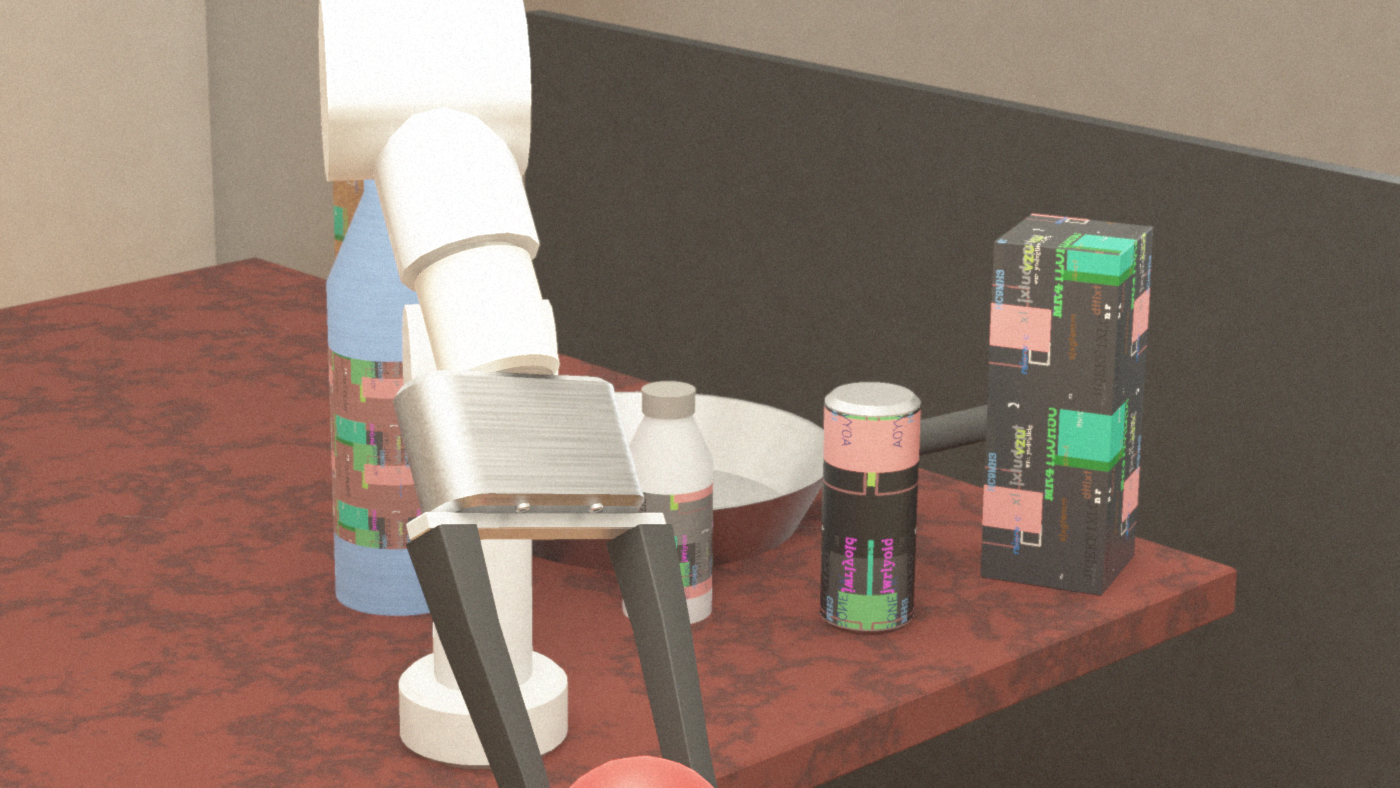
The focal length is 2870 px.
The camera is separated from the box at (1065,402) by 1.64 m.
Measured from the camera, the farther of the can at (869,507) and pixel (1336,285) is pixel (1336,285).
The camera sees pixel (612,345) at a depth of 2.56 m.
